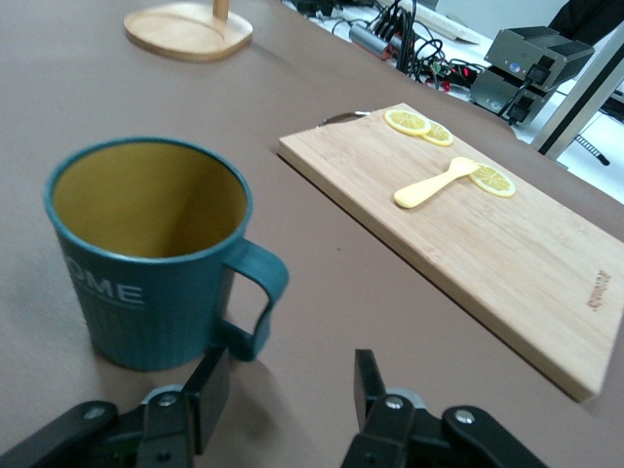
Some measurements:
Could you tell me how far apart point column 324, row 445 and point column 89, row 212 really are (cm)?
Roughly 16.8 cm in a straight line.

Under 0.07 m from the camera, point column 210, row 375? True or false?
False.

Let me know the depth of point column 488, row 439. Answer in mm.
I'd say 97 mm.

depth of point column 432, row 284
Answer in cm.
Roughly 31.2 cm.

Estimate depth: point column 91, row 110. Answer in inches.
The camera is 13.8 in from point column 91, row 110.

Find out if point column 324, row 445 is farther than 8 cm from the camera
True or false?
True.

